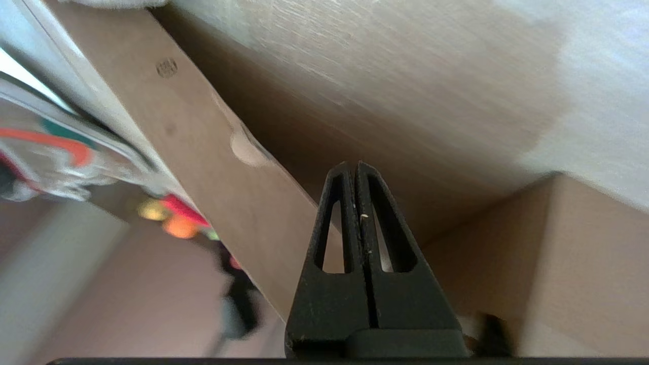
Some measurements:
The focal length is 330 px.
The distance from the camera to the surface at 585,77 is 0.122 m.
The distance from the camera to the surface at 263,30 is 0.184 m.
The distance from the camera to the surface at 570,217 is 0.153 m.
